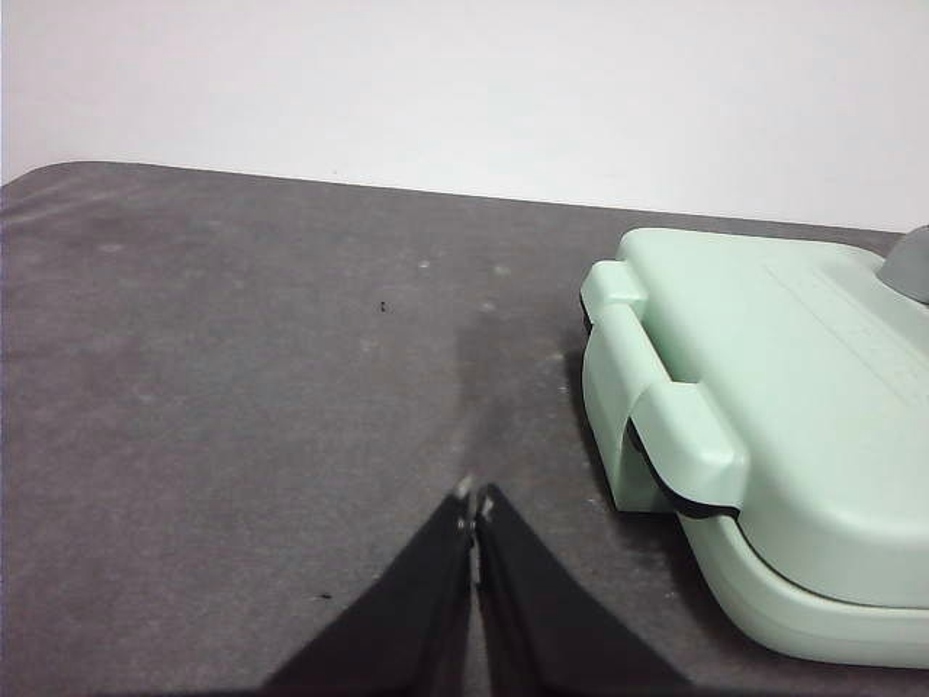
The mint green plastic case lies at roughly 25 centimetres from the camera.
